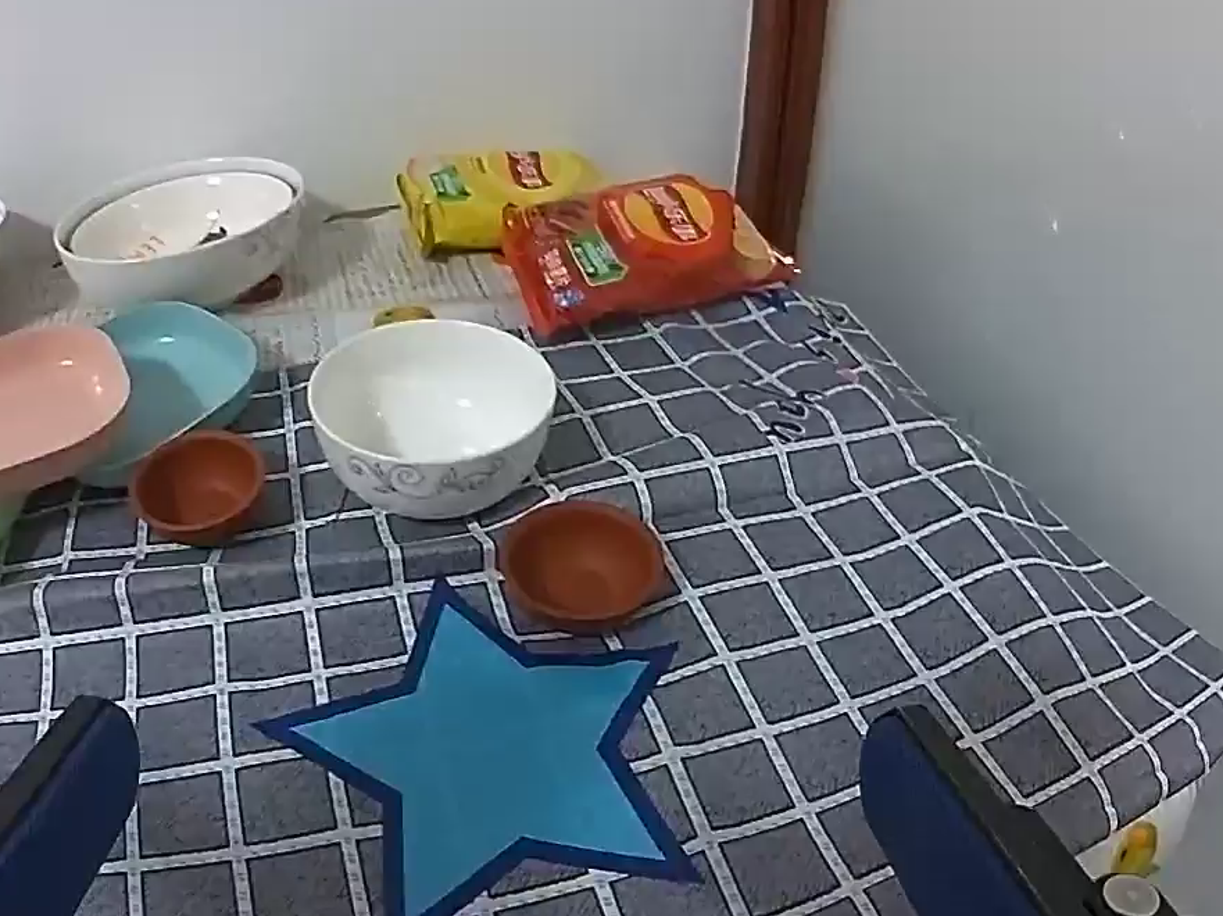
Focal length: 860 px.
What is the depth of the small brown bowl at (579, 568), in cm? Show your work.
True size ≈ 7.3 cm
Edges: (500, 565), (664, 565)
Size in pixels = 664 − 500 = 164 px
Distance = focal length × true size ÷ size in pixels = 860 × 7.3 ÷ 164 = 38.3 cm
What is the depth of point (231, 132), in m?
0.671
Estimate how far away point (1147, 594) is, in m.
0.442
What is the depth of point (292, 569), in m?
0.382
